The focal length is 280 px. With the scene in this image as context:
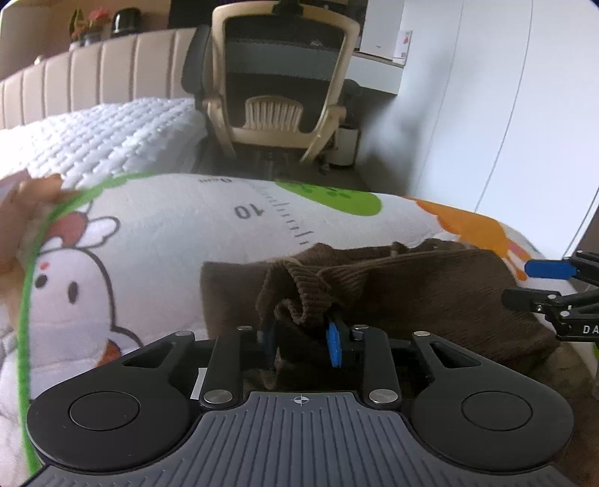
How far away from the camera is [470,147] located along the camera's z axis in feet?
2.71

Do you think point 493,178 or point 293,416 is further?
point 493,178

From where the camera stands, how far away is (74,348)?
0.501 ft

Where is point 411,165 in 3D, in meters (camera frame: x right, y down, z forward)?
(0.533, -0.386, 1.215)

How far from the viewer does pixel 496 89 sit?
63.9 centimetres

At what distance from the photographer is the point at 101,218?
0.25 metres

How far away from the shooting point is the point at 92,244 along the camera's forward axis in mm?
221

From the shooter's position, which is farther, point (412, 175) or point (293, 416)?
point (412, 175)

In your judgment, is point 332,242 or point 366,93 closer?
point 332,242

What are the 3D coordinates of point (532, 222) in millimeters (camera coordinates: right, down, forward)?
(670, -67, 589)

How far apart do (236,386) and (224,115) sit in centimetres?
95.8

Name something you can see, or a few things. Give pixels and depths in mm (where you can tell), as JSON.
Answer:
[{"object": "white quilted bed", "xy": [94, 131], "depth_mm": 603}, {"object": "white cartoon-print mat", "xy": [180, 240], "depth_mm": 247}, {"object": "white wall", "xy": [487, 94], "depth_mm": 689}, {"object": "beige office chair", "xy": [277, 94], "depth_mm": 857}, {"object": "brown corduroy garment", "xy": [431, 296]}]

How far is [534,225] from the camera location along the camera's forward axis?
58.3 cm

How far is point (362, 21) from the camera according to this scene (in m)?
1.10

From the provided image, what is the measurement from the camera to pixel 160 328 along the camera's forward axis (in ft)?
0.63

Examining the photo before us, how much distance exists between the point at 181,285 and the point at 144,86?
3.880 feet

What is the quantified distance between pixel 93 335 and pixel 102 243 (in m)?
0.10

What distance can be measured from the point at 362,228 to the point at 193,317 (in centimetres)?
20.1
